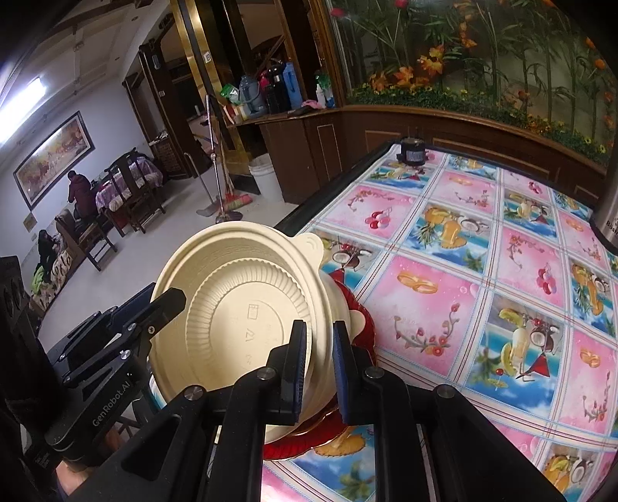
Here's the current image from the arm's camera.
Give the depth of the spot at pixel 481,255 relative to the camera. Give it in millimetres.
282 mm.
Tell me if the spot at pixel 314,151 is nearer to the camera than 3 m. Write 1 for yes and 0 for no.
1
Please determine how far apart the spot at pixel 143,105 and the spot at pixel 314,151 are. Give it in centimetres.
About 431.0 cm.
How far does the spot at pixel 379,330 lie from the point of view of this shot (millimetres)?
Around 251 mm.
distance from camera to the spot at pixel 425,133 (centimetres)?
The camera is 102.6 cm from the spot at pixel 425,133.
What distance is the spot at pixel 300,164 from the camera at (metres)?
The depth is 1.550 m.
